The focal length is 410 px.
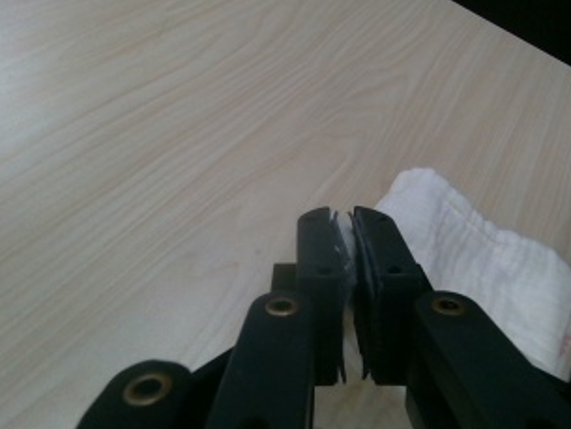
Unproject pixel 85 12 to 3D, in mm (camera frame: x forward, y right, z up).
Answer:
(311, -150, 152)

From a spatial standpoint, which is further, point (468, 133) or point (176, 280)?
point (468, 133)

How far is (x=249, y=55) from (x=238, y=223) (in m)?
0.159

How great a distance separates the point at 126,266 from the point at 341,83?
0.719 ft

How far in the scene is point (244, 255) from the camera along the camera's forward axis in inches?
8.75

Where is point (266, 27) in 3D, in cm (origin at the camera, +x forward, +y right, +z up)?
(35.0, -1.6, 16.1)

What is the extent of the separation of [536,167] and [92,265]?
0.326m

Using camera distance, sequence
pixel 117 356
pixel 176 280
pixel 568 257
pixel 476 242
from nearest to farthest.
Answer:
1. pixel 117 356
2. pixel 176 280
3. pixel 476 242
4. pixel 568 257

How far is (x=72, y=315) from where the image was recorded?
187 millimetres

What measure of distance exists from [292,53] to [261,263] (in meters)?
0.199

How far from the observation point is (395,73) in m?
0.351

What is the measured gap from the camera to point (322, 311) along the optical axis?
68mm

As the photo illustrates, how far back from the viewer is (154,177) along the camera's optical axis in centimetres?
23.9

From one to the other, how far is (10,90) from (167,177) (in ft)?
0.370

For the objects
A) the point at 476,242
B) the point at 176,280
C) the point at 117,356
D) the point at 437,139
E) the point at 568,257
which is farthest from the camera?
the point at 437,139

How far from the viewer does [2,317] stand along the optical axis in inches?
7.13

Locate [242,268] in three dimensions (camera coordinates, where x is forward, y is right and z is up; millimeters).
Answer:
(217, -23, -29)

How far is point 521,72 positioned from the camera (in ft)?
1.315

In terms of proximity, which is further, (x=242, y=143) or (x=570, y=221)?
(x=570, y=221)

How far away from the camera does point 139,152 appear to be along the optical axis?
24.7 centimetres

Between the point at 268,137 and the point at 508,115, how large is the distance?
227 mm

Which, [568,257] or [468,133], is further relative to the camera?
[468,133]

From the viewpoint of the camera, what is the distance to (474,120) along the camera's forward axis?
1.104 feet
